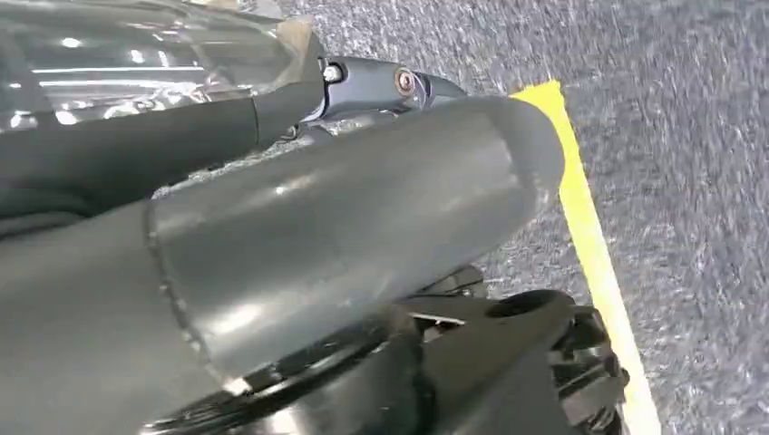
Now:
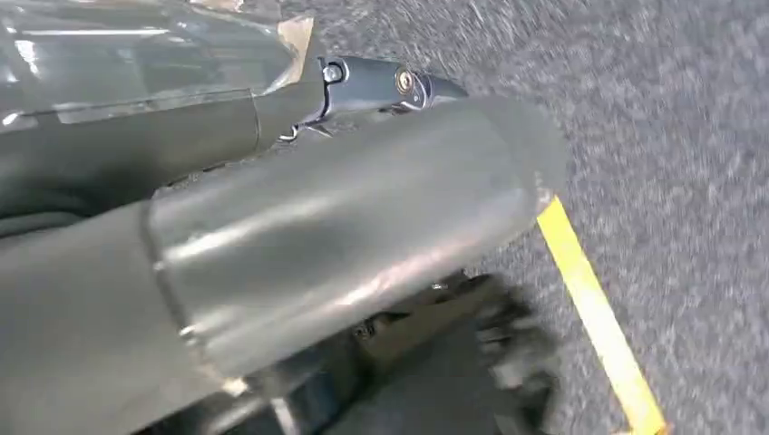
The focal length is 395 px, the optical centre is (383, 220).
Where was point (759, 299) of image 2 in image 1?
out of view
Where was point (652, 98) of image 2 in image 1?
[710, 117]
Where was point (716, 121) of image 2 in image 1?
out of view
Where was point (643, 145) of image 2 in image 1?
[693, 166]
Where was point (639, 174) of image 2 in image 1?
[685, 196]
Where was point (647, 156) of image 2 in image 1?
[696, 178]
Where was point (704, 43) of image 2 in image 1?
out of view
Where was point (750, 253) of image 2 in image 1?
out of view
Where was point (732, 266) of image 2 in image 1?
out of view
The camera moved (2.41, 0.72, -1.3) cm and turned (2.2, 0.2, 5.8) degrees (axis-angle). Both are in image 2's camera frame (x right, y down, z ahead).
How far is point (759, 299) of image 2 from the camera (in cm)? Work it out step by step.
In image 1: out of view, so can't triangulate
Estimated depth: about 31.3 cm
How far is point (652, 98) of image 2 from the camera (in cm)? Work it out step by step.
In image 1: (710, 117)
Lens distortion: small
With the camera's turn undone = (710, 117) rotated by (-2.2, -0.2, -5.8) degrees = (693, 101)
Parallax in x = 693 - 652 = 41 px
Pixels from centre = 693 - 383 = 310 px
Depth = (focal length * move right - pixels from centre * move ahead) / parallax = (395 * 2.41 - 310 * (-1.3)) / 41 = (951.95 - (-403)) / 41 = 1354.95 / 41 = 33.0 cm
